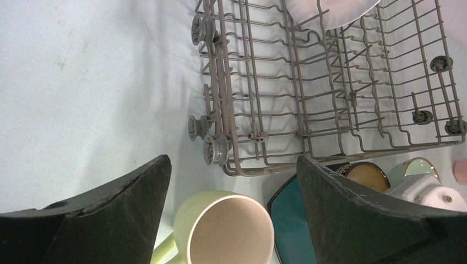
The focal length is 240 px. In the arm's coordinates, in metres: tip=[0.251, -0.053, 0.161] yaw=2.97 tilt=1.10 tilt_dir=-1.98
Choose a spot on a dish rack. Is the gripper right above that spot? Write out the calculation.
Dish rack: pixel (220, 82)
Where the gripper would land: (177, 166)
Offset right in the image ≈ 0.024 m
Offset up in the image ≈ 0.083 m
Image right, in the arm's axes = (cos(yaw), sin(yaw)) = (cos(2.97), sin(2.97)) = (-0.985, 0.171)
Image up, in the arm's axes = (-sin(yaw), cos(yaw)) = (-0.171, -0.985)
Move = offset right × image right + offset up × image up = 0.024 × (-0.985, 0.171) + 0.083 × (-0.171, -0.985) = (-0.038, -0.078) m
New position = tip + move = (0.251, -0.053) + (-0.038, -0.078) = (0.213, -0.131) m
Distance to move = √((-0.038)² + (-0.078)²) = 0.087 m
Lined up (within 0.02 m)? 0.087 ≥ 0.02, so no
